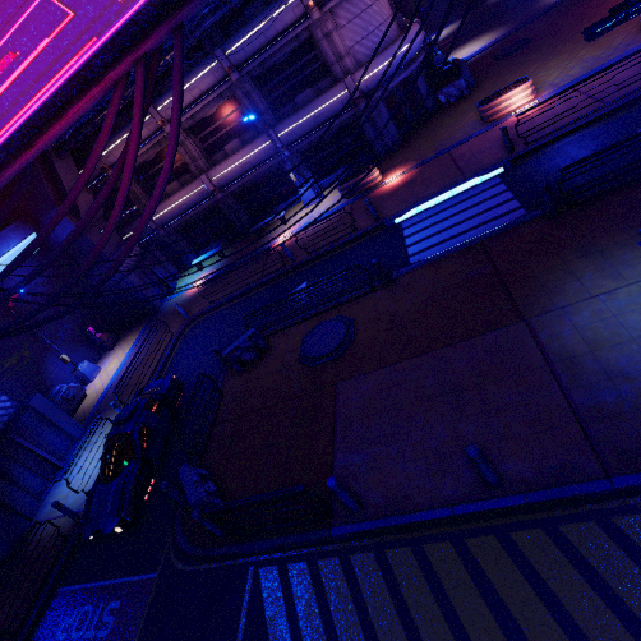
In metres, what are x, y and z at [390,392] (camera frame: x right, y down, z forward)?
(1.67, 1.73, 10.52)

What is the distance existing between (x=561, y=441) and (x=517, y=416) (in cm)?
84

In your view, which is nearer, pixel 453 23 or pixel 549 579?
pixel 549 579

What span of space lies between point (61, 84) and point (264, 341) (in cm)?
1168

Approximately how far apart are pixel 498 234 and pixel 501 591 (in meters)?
9.24

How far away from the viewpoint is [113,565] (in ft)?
38.2

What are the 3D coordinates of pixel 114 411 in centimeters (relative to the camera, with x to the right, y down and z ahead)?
(-936, 405, 1808)

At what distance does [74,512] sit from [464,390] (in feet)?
42.8

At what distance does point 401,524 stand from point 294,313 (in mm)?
9346

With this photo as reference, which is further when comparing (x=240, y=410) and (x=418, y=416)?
(x=240, y=410)

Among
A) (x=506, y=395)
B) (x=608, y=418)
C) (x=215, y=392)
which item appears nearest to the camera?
(x=608, y=418)

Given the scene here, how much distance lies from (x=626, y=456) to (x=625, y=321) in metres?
2.91

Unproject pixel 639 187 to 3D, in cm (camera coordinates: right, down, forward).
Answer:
(813, -350, 1098)

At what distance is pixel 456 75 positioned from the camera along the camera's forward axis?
26.3m

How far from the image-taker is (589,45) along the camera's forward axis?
18692mm

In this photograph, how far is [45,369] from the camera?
21.2 m

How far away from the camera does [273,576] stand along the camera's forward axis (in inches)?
352

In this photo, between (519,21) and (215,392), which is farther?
(519,21)

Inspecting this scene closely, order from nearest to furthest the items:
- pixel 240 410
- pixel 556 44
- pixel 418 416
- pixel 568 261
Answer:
pixel 418 416, pixel 568 261, pixel 240 410, pixel 556 44

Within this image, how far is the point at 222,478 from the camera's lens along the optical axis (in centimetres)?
1148

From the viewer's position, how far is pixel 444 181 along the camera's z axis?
661 inches

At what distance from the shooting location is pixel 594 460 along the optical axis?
7.28 meters

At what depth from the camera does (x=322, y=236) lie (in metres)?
19.5
